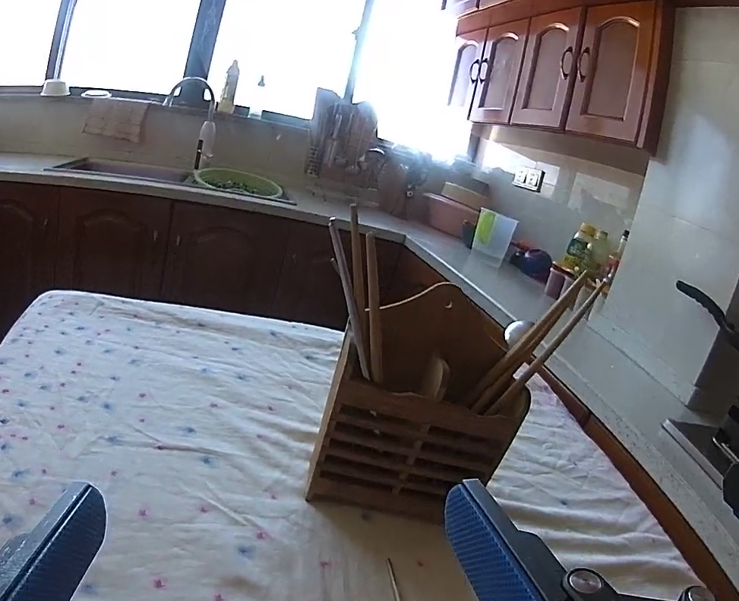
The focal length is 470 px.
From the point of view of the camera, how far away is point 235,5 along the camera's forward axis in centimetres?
171.6

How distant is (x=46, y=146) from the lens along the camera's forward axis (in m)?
1.51

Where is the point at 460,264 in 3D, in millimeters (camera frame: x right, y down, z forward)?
(256, -104, 1297)

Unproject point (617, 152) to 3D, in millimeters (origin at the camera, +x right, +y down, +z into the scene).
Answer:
(699, -415, 1121)

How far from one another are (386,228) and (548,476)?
110.1 cm

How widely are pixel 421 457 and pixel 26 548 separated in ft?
1.03

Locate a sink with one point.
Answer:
[118, 166]

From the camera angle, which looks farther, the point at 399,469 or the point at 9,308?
the point at 9,308

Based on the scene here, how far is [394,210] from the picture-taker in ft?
6.12

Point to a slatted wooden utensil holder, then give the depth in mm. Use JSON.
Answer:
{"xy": [415, 439], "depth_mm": 340}

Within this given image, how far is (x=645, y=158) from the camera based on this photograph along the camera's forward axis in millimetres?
1016

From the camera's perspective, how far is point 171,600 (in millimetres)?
222

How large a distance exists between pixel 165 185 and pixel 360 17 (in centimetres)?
129.5

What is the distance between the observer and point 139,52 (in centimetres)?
167.2

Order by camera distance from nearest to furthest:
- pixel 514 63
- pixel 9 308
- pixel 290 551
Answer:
pixel 290 551 < pixel 9 308 < pixel 514 63

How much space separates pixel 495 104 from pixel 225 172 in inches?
40.11

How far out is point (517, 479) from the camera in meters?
0.47

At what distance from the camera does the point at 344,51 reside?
1.92 m

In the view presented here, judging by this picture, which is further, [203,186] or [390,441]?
[203,186]

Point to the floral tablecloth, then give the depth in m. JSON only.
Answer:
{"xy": [156, 420], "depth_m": 0.380}
